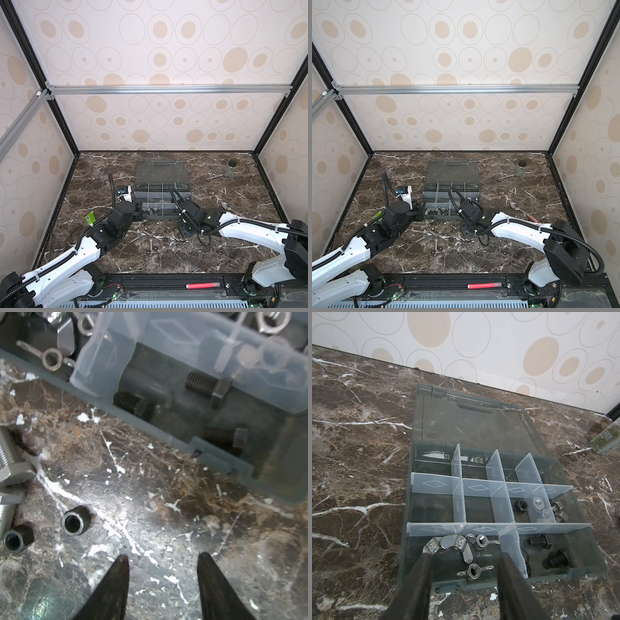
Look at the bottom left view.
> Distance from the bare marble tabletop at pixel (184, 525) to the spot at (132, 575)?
roughly 2.6 inches
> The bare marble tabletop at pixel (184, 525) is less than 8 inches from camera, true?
yes
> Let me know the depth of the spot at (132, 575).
roughly 6.4 inches
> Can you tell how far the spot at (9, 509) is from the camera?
roughly 6.5 inches
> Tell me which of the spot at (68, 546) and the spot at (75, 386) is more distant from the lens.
the spot at (68, 546)
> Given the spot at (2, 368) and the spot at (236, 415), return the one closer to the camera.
the spot at (236, 415)
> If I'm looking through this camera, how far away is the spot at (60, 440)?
roughly 6.6 inches
